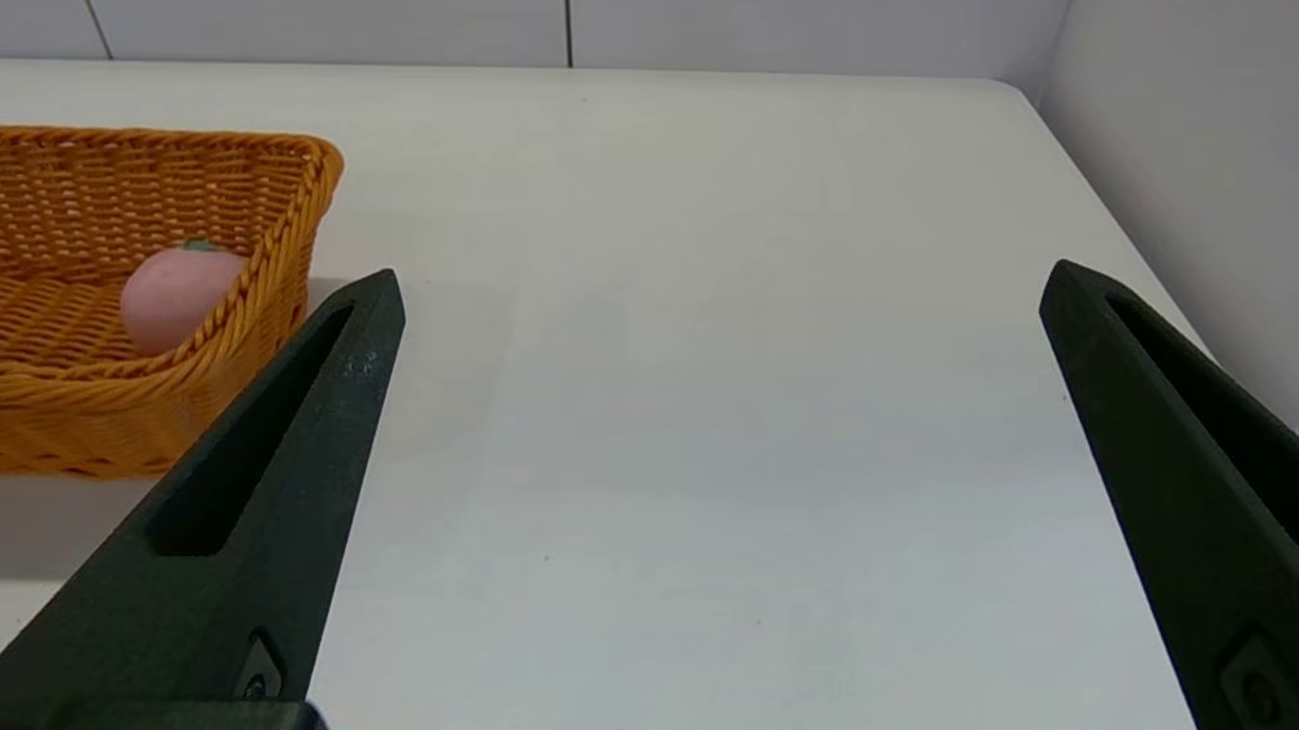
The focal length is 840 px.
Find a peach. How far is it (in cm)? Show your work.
Position in the image: (178, 297)
Edges: (131, 341), (213, 243)
Size in pixels = sqrt((213 - 131)**2 + (341 - 243)**2) = 128 px
Real size ~ 5.5 cm
Distance = focal length * real size / size in pixels = 840 * 5.5 / 128 = 36.1 cm
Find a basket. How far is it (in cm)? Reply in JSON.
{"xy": [69, 427], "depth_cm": 28.4}
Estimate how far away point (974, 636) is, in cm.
27.4
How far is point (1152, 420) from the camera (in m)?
0.094
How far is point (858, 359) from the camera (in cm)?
38.5
